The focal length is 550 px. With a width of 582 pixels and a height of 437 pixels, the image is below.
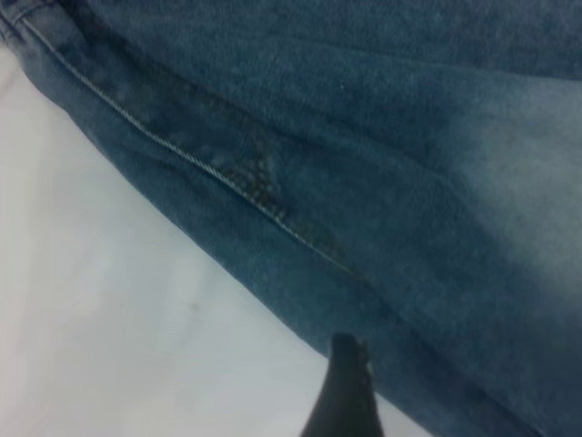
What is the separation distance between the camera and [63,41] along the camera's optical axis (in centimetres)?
28.8

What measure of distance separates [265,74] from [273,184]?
5.4 cm

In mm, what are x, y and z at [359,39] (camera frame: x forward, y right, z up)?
(278, 37, 92)

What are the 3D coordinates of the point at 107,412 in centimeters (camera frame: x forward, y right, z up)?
(27.2, -8.7, -9.2)

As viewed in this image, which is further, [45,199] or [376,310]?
[45,199]

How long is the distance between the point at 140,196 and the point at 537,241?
196mm

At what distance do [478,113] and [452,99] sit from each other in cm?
1.4

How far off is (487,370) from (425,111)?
120 millimetres

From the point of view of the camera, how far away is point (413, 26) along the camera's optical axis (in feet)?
0.91

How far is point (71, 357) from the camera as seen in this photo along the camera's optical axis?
0.28 metres

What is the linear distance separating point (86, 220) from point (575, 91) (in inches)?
9.87

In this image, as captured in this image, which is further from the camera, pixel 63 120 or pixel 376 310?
pixel 63 120

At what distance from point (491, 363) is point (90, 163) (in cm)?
22.7

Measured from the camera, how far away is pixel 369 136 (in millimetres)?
263

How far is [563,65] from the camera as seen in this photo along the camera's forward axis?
0.27 m

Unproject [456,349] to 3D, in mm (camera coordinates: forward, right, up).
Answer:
(236, 73, -53)

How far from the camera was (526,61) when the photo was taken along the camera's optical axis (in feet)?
0.88

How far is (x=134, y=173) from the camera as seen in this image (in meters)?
0.28

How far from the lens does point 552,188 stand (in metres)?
0.25

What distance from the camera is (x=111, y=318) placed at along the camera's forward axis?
282 mm
